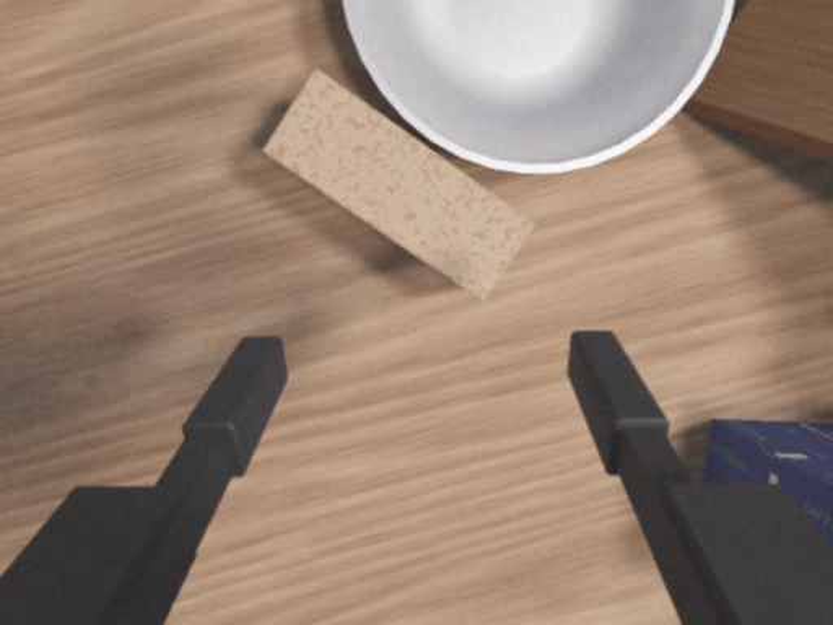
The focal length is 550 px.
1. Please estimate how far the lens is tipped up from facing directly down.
About 8 degrees.
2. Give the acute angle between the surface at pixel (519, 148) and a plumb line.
About 40 degrees.
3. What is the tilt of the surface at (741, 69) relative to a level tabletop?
About 43 degrees.
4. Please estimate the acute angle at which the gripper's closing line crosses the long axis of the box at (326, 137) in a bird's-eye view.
About 36 degrees.
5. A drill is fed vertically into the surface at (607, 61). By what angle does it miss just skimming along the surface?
About 62 degrees.
